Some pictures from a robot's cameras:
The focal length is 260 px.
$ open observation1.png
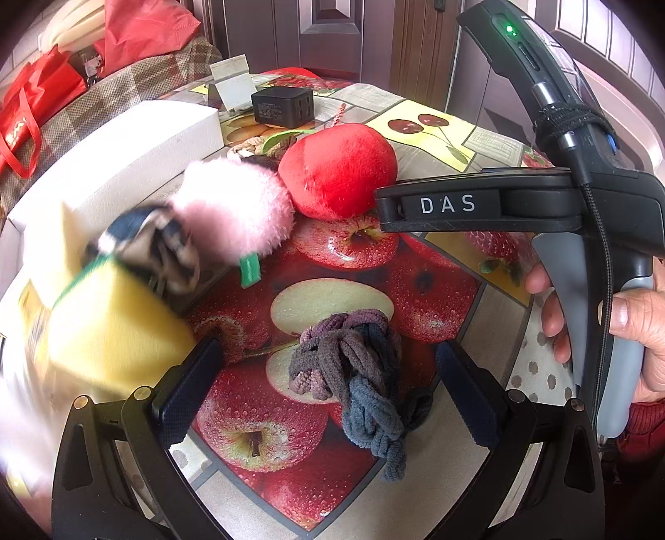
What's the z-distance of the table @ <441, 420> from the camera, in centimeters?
9.1

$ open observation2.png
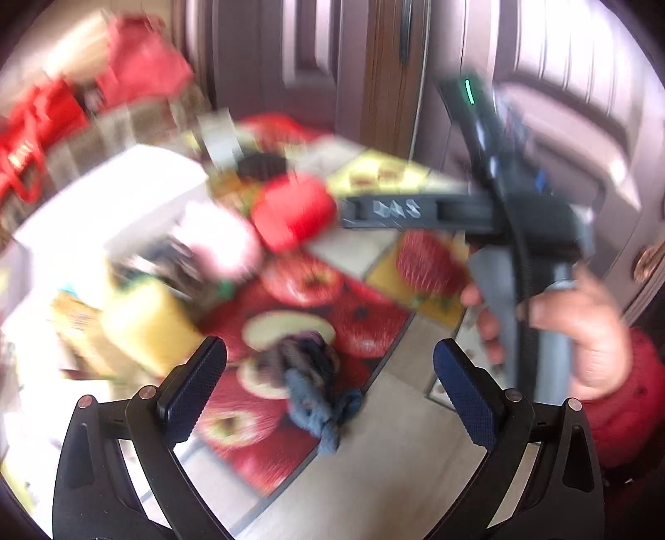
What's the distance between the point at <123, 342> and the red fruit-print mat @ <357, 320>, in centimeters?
15.4

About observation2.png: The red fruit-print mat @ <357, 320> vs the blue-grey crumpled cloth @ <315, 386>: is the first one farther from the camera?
Yes

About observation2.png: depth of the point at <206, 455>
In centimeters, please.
10.5

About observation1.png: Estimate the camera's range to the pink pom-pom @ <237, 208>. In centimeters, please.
11.3

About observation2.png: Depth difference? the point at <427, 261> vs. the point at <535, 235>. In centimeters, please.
14.6

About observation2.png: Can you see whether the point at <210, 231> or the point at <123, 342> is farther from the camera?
point at <210, 231>

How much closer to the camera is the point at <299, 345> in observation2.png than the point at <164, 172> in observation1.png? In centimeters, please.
4.0

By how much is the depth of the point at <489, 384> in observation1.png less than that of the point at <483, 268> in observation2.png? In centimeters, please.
3.6

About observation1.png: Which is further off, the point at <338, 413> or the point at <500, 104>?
point at <500, 104>

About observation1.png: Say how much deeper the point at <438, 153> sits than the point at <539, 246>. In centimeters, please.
13.5

